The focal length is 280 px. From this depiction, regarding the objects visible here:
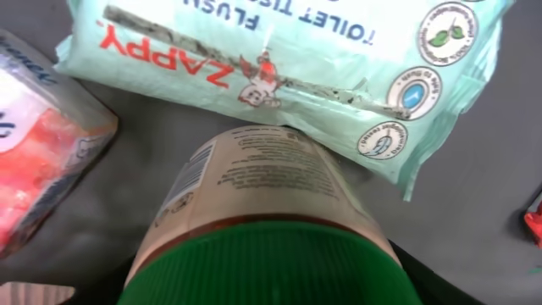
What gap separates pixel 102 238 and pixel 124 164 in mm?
39

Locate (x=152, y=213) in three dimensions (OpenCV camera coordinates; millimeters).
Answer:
(-52, 26, 120)

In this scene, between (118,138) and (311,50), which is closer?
(311,50)

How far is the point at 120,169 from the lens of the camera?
111 millimetres

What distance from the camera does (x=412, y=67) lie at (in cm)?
8.2

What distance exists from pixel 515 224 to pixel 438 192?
4.5 centimetres

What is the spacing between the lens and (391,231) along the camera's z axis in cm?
12.7

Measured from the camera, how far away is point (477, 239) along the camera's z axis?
0.423 feet

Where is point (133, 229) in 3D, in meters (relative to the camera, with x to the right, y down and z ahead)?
(-0.062, 0.034, 0.122)

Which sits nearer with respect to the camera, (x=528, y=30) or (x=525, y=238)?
(x=528, y=30)

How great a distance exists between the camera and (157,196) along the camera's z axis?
0.386 ft

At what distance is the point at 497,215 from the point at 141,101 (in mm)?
160

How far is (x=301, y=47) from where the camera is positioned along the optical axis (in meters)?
0.079

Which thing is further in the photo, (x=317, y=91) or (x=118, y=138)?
(x=118, y=138)

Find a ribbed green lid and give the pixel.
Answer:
[271, 267]

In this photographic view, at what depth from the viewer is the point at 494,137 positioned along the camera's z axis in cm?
11.0

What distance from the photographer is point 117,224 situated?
0.120 meters

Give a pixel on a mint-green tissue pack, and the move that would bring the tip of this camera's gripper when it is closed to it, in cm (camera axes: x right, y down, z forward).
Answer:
(279,58), offset (0.3, -6.1, -1.5)

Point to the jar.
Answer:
(253, 186)

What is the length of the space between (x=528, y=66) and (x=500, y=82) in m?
0.011

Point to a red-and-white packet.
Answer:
(42, 161)
